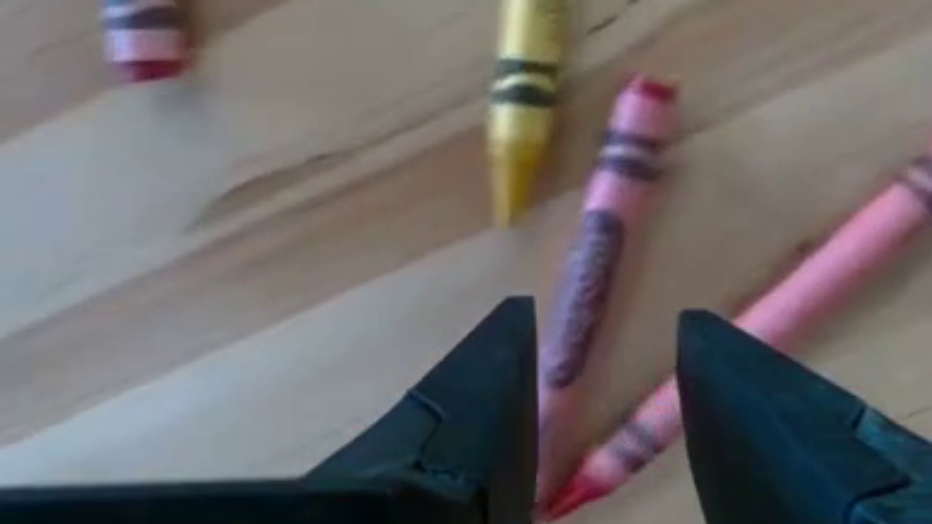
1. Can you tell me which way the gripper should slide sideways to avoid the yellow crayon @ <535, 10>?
right
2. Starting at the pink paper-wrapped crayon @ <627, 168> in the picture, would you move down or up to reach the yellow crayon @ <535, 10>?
up
